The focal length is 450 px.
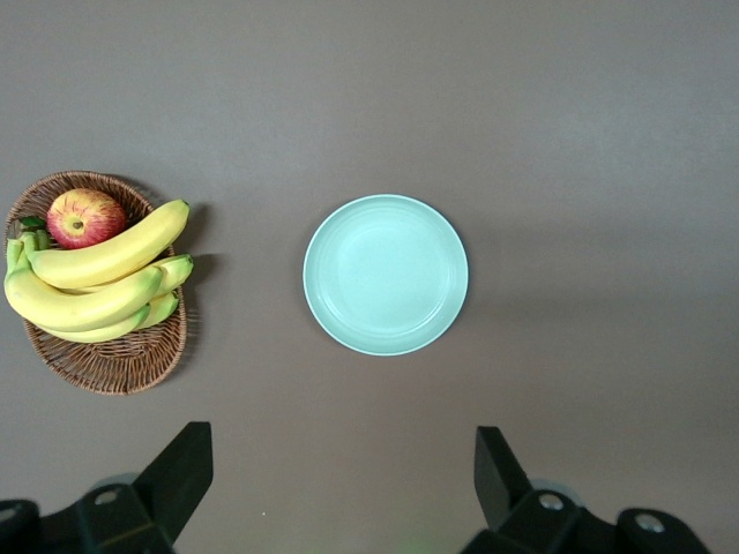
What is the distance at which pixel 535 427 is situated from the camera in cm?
60.7

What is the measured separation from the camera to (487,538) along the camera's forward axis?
0.282 ft

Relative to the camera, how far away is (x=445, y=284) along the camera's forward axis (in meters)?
0.56

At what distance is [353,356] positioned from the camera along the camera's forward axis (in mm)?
590

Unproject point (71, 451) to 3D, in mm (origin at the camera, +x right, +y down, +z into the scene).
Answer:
(-428, 241, 628)

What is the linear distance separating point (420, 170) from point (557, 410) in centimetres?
36.8

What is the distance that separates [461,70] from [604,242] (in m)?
0.27

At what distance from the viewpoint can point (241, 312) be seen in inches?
22.84

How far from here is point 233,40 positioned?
511 millimetres

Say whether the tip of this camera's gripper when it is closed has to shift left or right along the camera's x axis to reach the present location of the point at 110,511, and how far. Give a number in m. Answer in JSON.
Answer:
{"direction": "left", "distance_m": 0.049}

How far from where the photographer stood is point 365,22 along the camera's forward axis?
0.51 metres

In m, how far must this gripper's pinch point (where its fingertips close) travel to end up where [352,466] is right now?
0.50

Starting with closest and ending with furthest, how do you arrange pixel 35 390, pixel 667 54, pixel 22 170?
pixel 667 54
pixel 22 170
pixel 35 390

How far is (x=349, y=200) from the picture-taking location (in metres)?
0.55

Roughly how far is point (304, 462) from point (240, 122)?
17.96 inches

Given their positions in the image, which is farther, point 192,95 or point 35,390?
point 35,390

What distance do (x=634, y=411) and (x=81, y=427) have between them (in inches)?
29.98

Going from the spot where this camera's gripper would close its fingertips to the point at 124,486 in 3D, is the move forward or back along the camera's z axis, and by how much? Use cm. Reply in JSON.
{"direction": "back", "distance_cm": 5.4}

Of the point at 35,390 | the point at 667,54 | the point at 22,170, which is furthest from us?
the point at 35,390

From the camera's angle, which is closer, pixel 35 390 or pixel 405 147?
pixel 405 147

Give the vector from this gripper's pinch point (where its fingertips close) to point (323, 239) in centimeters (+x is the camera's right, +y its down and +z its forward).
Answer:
(-4.9, -11.4, 37.9)

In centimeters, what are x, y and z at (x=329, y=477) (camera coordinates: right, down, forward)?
(-6.1, 27.6, 63.0)

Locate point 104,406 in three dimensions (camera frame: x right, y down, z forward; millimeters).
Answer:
(-370, 172, 612)

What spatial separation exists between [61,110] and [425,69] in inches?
17.09

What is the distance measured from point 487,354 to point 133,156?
1.668ft

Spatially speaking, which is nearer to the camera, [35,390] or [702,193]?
[702,193]

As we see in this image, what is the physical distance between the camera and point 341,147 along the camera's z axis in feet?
1.75
